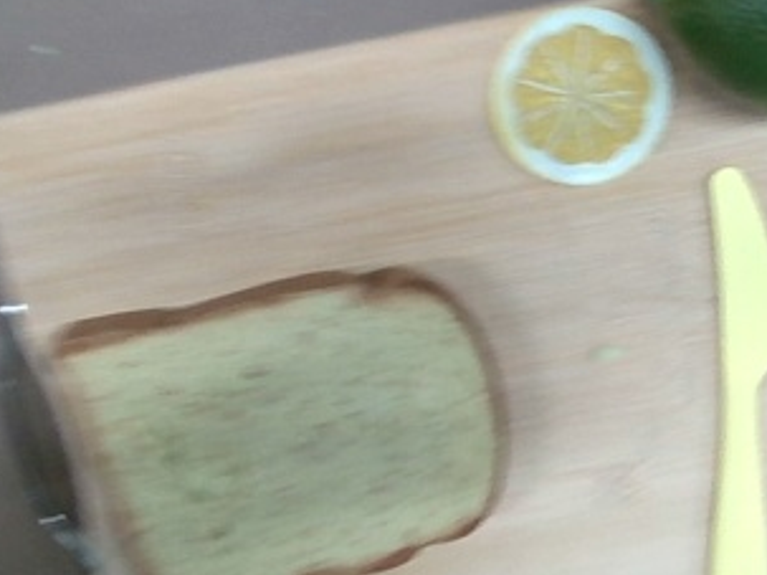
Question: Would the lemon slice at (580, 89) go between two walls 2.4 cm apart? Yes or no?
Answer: no

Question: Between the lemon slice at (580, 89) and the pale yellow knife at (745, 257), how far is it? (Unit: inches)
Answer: approximately 3.3 in

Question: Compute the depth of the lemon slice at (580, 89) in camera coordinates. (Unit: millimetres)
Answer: approximately 322 mm

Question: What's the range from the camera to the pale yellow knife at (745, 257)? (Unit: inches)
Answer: approximately 13.4 in

